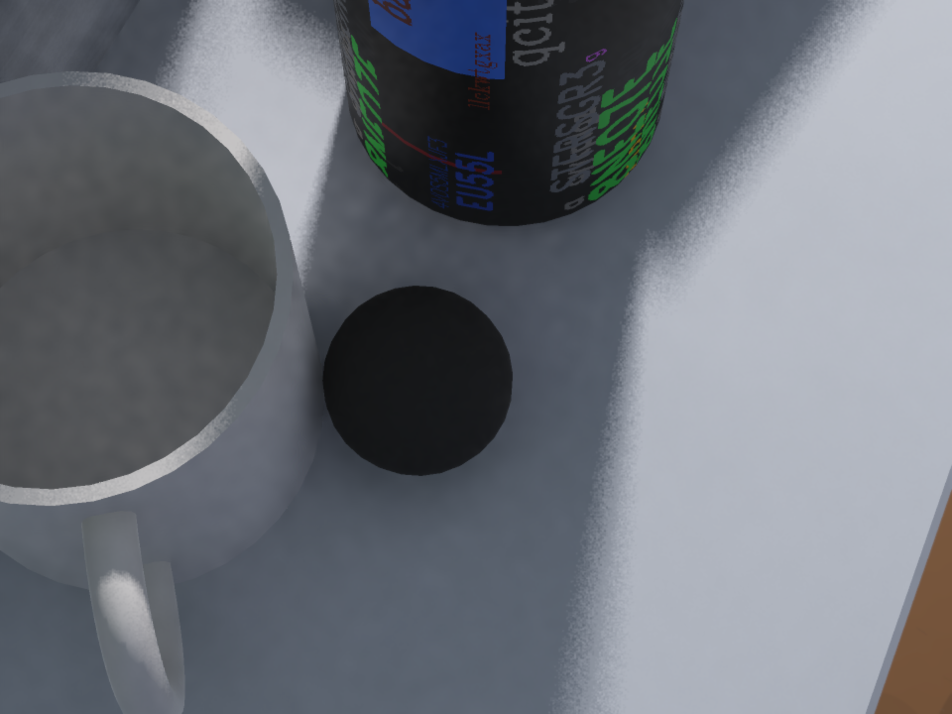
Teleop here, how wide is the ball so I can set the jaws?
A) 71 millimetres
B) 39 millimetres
B
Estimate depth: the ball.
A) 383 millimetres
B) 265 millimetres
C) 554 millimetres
A
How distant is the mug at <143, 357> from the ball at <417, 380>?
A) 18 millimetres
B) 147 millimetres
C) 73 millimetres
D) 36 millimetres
C
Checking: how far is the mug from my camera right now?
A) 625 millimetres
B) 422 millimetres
B
